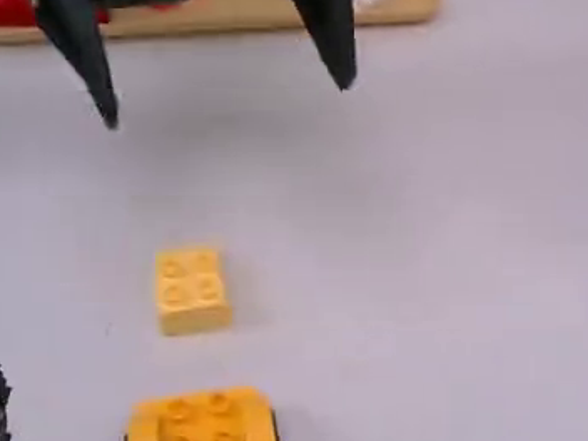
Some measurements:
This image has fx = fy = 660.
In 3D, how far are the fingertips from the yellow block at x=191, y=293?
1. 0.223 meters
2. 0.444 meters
1
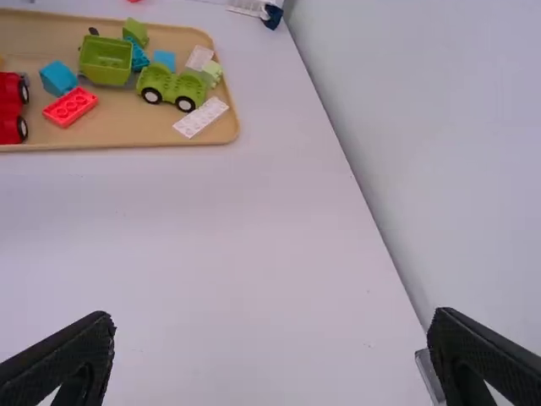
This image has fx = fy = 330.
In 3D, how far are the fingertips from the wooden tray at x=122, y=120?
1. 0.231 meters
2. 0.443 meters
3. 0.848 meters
2
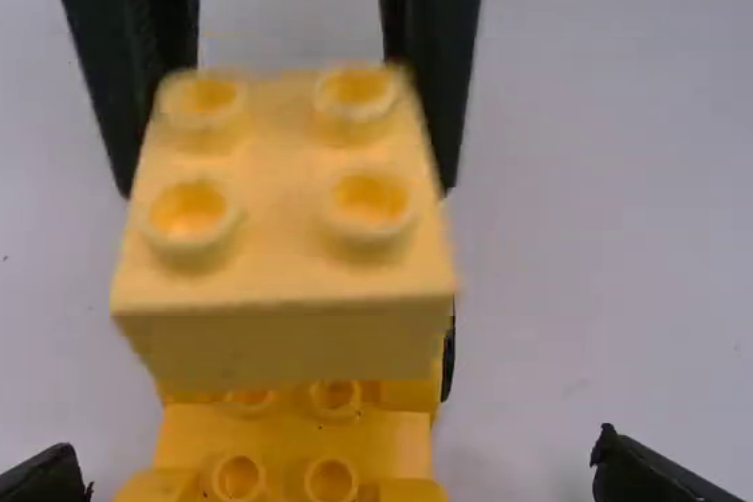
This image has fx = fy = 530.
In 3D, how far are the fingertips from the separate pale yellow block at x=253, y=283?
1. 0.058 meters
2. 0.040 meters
1
